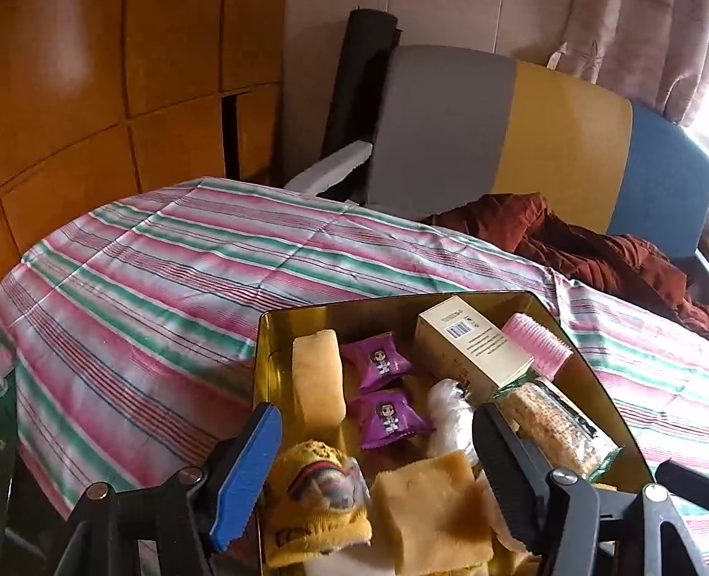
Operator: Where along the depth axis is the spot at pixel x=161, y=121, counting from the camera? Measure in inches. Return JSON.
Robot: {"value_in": 30.1}
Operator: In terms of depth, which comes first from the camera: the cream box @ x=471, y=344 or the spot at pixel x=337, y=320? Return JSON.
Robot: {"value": "cream box @ x=471, y=344"}
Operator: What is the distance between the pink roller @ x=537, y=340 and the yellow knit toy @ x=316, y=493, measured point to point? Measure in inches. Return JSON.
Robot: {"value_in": 8.6}
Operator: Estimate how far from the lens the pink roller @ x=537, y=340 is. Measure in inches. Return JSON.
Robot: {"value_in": 10.3}
